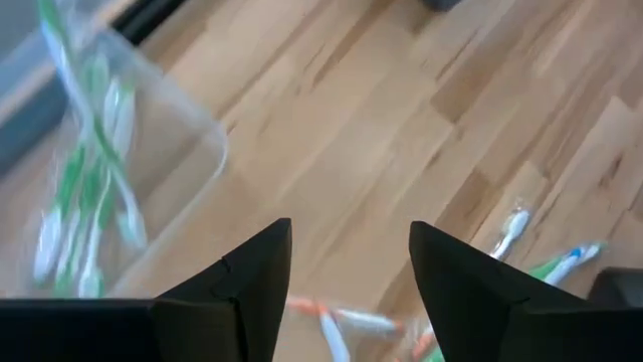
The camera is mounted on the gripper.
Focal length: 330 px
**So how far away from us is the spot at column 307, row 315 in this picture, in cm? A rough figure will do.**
About 29 centimetres from the camera.

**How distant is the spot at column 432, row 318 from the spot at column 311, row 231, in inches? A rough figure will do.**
9 inches or so.

